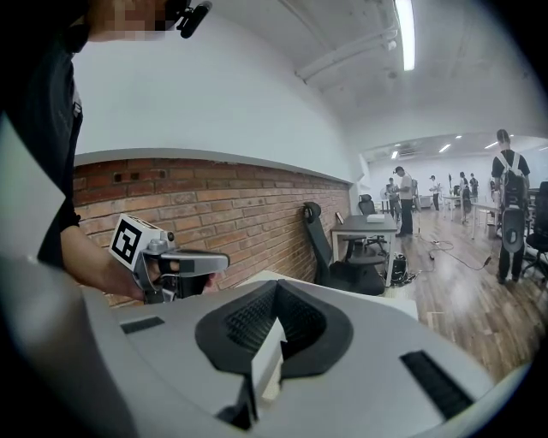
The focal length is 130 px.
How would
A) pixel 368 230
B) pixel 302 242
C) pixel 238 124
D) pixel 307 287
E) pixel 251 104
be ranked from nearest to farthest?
pixel 307 287, pixel 238 124, pixel 251 104, pixel 302 242, pixel 368 230

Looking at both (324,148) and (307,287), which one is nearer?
(307,287)

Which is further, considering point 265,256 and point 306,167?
point 306,167

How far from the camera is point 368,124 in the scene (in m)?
2.010

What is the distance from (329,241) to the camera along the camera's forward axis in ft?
5.306

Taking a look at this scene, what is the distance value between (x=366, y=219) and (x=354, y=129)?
78.43 inches

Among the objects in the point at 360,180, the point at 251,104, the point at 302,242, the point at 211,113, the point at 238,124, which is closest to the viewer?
the point at 211,113

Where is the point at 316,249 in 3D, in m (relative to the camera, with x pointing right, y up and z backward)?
(0.302, -0.238, -0.928)

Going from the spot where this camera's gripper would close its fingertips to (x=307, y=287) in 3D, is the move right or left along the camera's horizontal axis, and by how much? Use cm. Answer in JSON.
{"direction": "right", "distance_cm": 3.2}

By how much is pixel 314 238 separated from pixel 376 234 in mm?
895

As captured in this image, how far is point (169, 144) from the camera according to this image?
0.357m

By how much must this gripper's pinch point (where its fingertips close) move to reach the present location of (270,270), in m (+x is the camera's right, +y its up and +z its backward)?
(-0.033, -0.320, -0.762)

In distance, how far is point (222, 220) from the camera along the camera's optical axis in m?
0.646

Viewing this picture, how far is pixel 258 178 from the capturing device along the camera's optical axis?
827 mm

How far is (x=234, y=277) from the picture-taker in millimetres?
673

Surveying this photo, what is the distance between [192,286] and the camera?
0.192 meters

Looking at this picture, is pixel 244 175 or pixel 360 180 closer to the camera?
pixel 244 175

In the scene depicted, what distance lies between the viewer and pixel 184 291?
7.14 inches

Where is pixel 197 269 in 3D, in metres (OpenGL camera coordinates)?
(-0.122, -0.081, -0.176)

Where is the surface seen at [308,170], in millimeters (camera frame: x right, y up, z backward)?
(287, 411, -1080)

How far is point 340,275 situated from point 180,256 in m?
1.282

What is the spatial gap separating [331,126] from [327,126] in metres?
0.265

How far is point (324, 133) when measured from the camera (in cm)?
144.9

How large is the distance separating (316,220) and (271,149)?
30.29 inches

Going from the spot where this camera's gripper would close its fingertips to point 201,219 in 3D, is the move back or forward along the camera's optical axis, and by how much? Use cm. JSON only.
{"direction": "forward", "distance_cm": 46.5}

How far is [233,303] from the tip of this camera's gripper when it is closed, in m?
0.043

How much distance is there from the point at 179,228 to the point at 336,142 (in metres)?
2.252
